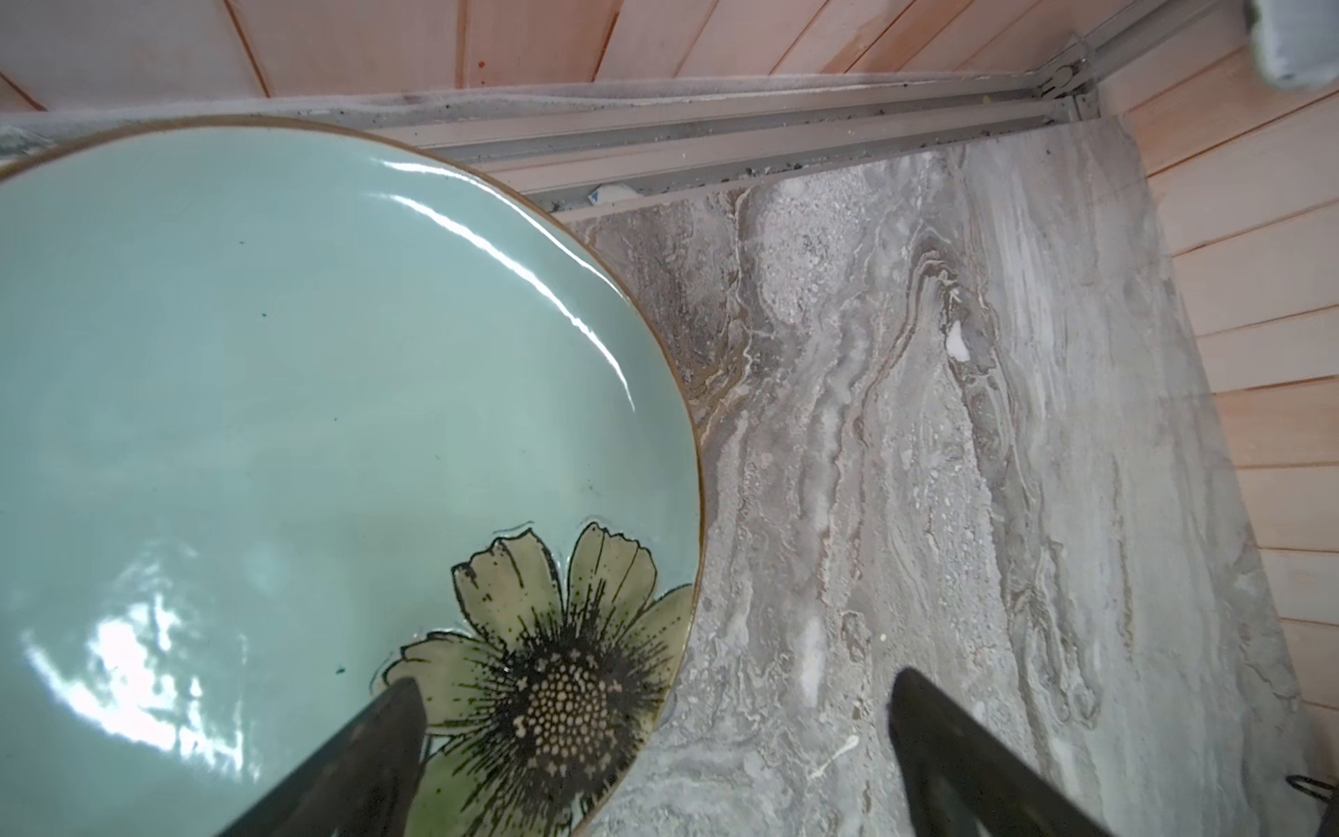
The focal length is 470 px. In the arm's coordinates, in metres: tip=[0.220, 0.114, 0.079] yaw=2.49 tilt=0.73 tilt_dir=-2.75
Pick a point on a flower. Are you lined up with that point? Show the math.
Flower: pixel (570, 706)
Where the gripper would land if lowered vertically: (571, 631)
Offset right in the image ≈ 0.000 m
Offset up in the image ≈ -0.020 m
Image right, in the arm's axes = (cos(yaw), sin(yaw)) = (cos(2.49), sin(2.49)) = (-0.795, 0.606)
Image up, in the arm's axes = (-sin(yaw), cos(yaw)) = (-0.606, -0.795)
Move = offset right × image right + offset up × image up = 0.000 × (-0.795, 0.606) + (-0.020) × (-0.606, -0.795) = (0.012, 0.016) m
Goal = tip + move = (0.220, 0.114) + (0.012, 0.016) = (0.232, 0.130) m
Distance to move = √(0.012² + 0.016²) = 0.02000 m
Lined up (within 0.02 m)? 0.02000 ≥ 0.02, so no
